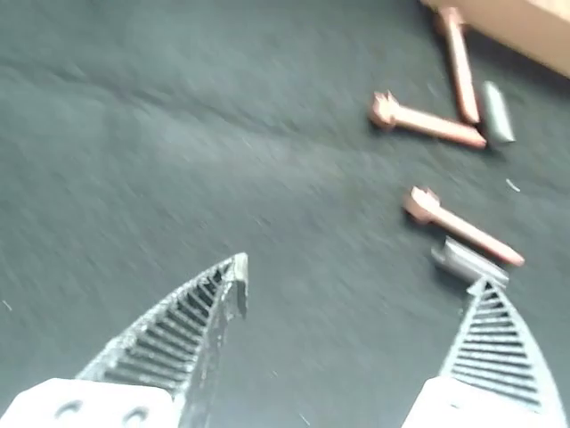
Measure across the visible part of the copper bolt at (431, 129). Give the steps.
Real size ≈ 7.5 cm
Edges: (371, 104), (475, 147)
Size in pixels = √((475 - 371)² + (147 - 104)²) = 113 px
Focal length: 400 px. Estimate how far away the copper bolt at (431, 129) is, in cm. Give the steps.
Distance from the camera = focal length × real size / size in pixels = 400 × 7.5 / 113 = 26.5 cm
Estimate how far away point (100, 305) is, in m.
0.208
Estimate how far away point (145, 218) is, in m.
0.220
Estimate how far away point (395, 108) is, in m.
0.256
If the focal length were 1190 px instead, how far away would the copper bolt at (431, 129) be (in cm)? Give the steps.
Distance from the camera = focal length × real size / size in pixels = 1190 × 7.5 / 113 = 79.0 cm
